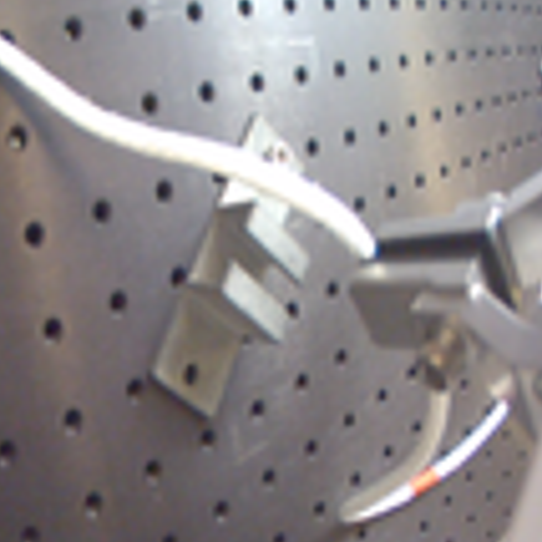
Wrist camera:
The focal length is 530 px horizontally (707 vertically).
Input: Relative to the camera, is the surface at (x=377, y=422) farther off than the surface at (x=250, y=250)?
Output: Yep
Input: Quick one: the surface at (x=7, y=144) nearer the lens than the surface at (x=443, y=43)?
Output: Yep
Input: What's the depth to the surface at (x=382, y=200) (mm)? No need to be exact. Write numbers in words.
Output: Two hundred sixty-two millimetres
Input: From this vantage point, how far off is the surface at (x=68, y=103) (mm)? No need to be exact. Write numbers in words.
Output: One hundred fifty-eight millimetres
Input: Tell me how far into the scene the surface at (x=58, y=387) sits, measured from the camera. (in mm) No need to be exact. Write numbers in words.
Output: One hundred sixty-seven millimetres
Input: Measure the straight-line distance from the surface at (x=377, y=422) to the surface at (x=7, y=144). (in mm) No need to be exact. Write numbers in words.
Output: One hundred ninety-seven millimetres
